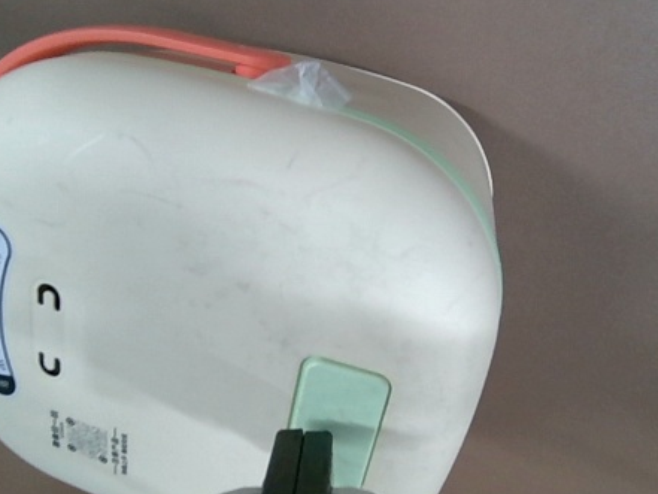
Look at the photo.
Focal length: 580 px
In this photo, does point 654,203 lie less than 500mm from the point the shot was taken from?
yes
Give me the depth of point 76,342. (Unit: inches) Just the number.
7.0
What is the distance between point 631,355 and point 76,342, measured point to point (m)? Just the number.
0.294
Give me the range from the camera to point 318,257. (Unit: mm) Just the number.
150
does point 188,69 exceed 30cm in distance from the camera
no
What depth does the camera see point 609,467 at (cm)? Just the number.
35.3
